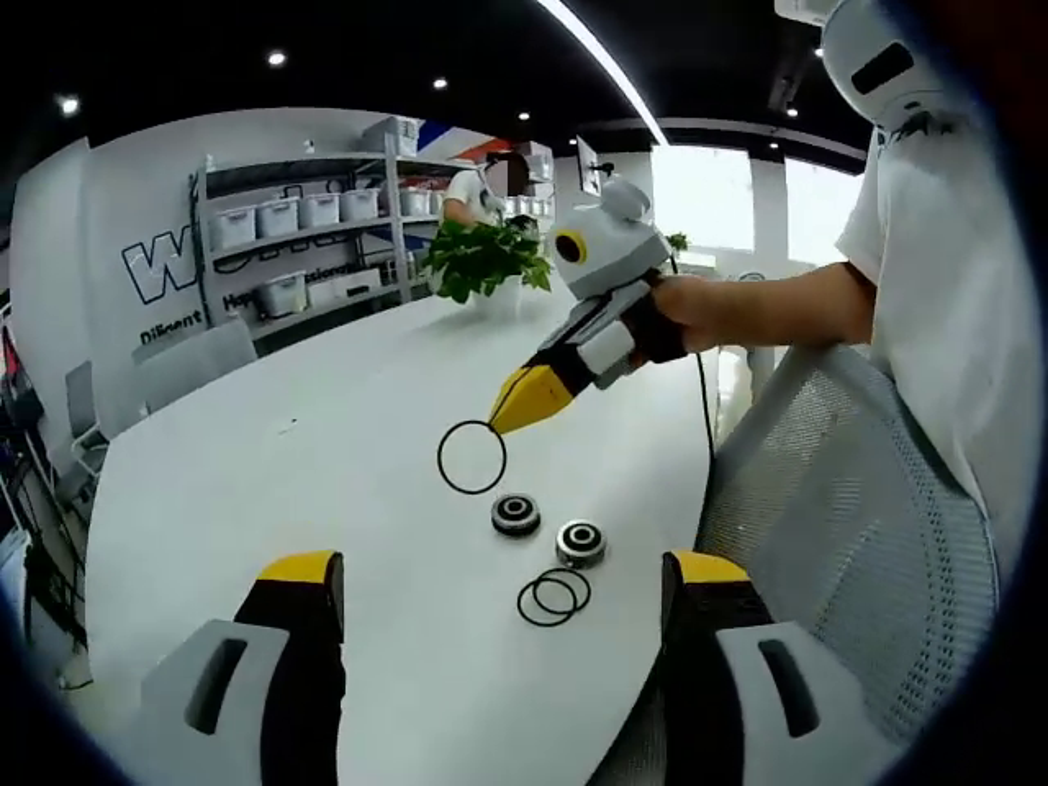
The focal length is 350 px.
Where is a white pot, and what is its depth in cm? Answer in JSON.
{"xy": [500, 307], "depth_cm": 95.5}
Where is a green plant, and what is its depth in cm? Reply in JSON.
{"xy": [470, 257], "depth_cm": 86.1}
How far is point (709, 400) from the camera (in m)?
0.480
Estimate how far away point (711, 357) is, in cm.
63.2
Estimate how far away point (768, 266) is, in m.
4.161
